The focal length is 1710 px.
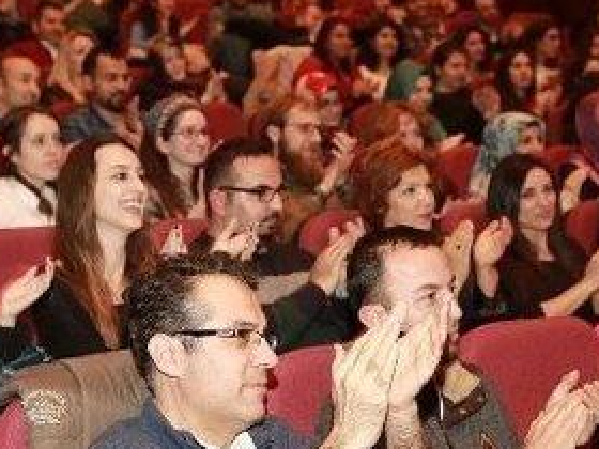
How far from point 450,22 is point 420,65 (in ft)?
12.8

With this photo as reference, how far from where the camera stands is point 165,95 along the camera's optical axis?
661cm

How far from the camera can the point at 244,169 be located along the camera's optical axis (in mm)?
4505

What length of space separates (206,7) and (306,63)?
411 centimetres

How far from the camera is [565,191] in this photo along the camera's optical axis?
5926 millimetres

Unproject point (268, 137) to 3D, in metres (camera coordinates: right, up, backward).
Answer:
(-0.11, 0.30, -5.98)

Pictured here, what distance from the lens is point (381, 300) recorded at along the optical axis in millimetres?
3151

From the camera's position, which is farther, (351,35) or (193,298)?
(351,35)

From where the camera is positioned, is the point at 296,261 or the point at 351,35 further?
the point at 351,35

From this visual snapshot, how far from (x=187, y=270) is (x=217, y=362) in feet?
0.56

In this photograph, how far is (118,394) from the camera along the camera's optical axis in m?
2.81

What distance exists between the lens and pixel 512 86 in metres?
8.57

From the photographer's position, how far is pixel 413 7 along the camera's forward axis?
11724 mm

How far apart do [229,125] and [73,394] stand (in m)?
4.93

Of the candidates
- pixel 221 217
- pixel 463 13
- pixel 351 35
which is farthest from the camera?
pixel 463 13

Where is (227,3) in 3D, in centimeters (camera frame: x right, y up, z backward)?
(-45, 140, -1079)

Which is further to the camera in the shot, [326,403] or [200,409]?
[326,403]

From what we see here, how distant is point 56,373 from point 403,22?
857cm

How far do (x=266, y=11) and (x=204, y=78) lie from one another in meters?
1.57

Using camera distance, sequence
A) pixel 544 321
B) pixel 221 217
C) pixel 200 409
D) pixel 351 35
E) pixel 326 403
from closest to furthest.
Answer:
1. pixel 200 409
2. pixel 326 403
3. pixel 544 321
4. pixel 221 217
5. pixel 351 35

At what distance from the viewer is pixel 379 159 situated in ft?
15.4

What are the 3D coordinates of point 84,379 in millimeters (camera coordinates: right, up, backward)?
(-354, -256, -2794)

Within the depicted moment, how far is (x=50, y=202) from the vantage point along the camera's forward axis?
5055 millimetres
